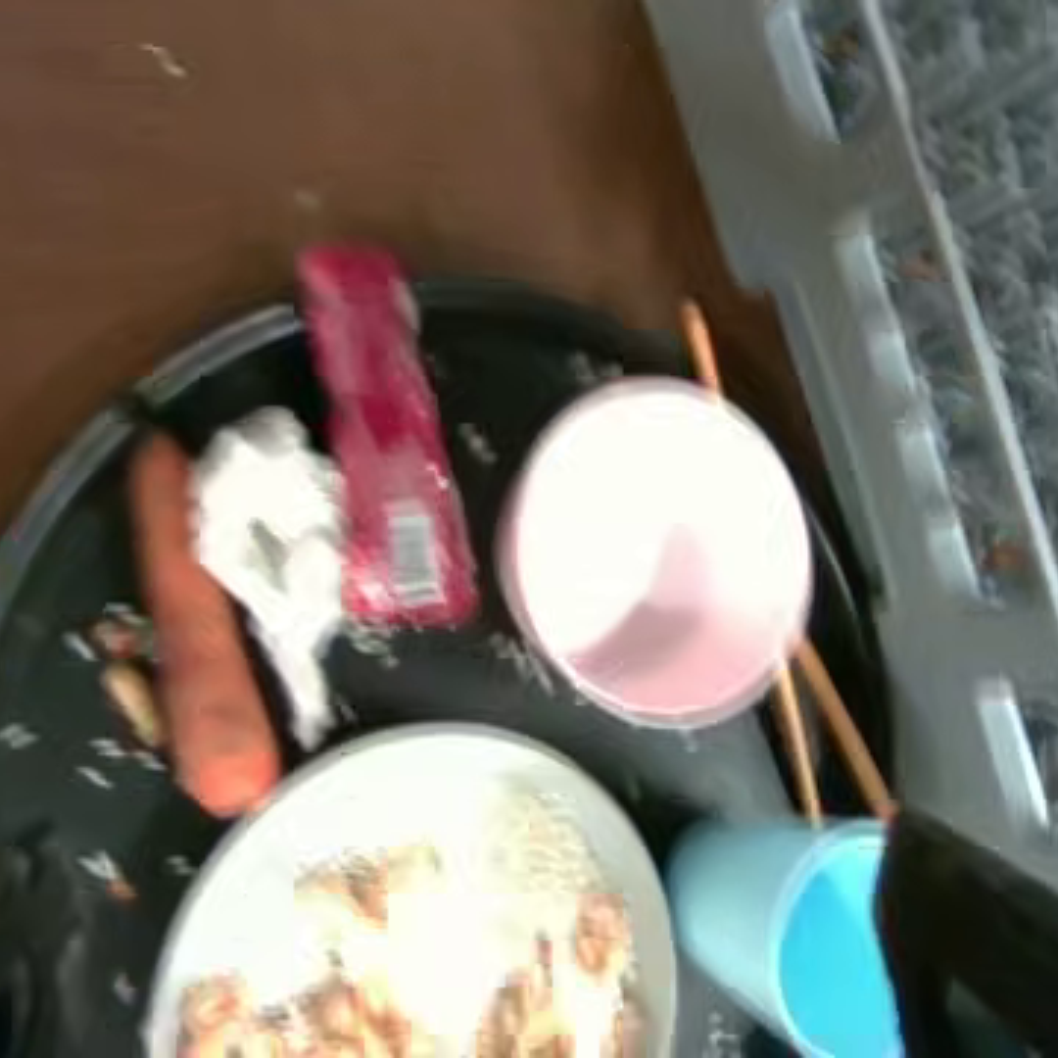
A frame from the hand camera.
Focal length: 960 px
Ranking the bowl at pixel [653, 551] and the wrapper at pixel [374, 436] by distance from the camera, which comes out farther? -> the bowl
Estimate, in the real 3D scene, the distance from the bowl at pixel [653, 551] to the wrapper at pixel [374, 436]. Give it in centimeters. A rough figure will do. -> roughly 13 centimeters
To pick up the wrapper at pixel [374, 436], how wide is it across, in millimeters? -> roughly 39 millimeters
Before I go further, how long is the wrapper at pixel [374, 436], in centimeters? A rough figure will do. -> roughly 14 centimeters
